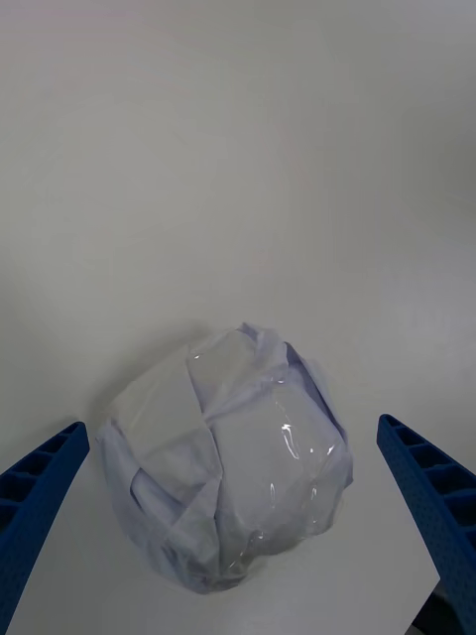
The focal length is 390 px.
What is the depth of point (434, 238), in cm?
24.6
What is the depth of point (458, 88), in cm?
30.7
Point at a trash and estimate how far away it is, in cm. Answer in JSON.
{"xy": [228, 456], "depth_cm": 9.8}
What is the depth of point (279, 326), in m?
0.189
